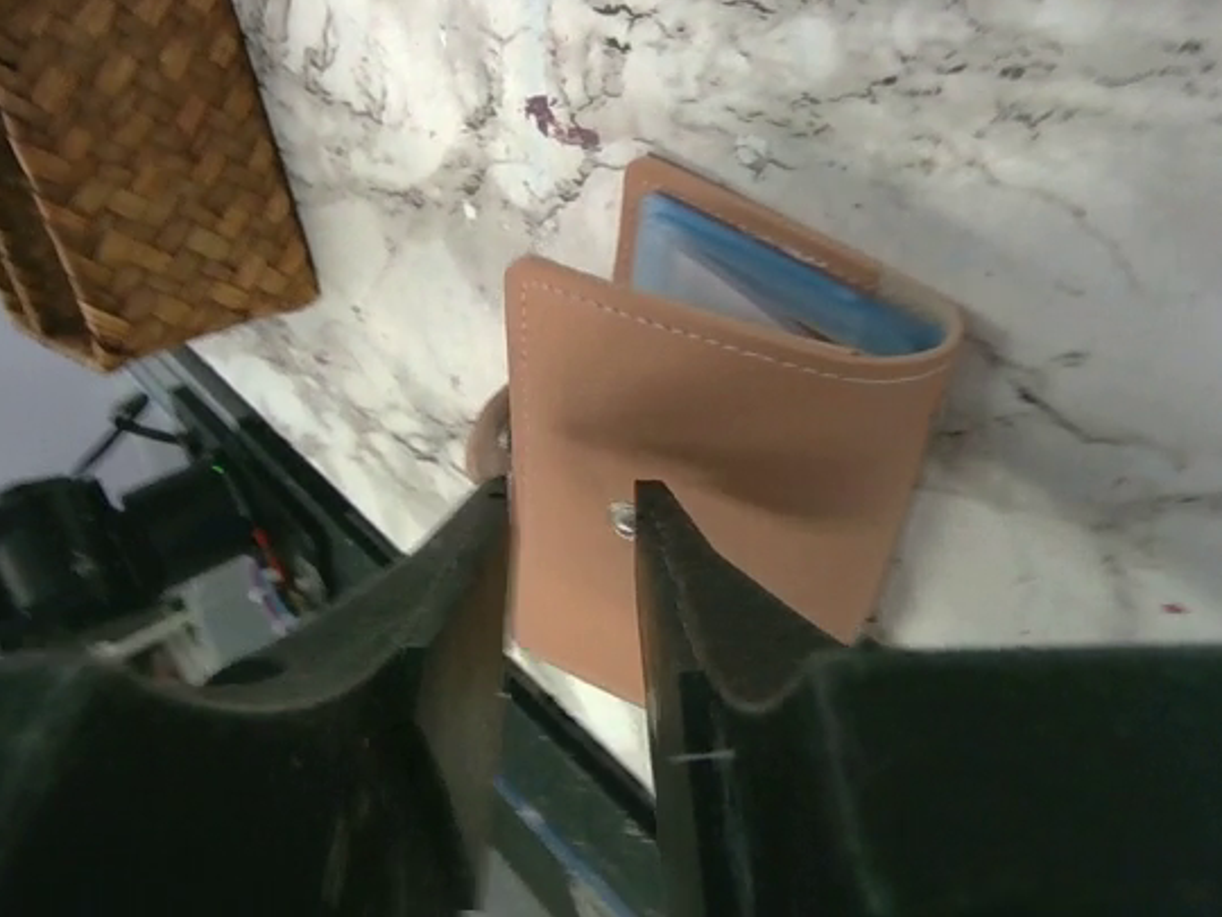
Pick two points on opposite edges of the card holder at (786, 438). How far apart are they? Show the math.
Real size: about 7.4 cm
Opposite edges: (512, 384), (904, 519)
Size in pixels = sqrt((904 - 512)^2 + (519 - 384)^2) = 415 px
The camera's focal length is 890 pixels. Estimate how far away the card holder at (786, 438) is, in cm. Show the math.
Distance = focal length * real size / size in pixels = 890 * 7.4 / 415 = 15.9 cm
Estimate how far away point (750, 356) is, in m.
0.14
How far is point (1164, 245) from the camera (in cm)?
11.7
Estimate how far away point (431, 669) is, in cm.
8.2
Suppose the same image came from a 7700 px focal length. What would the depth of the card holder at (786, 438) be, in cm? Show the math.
Distance = focal length * real size / size in pixels = 7700 * 7.4 / 415 = 137.3 cm
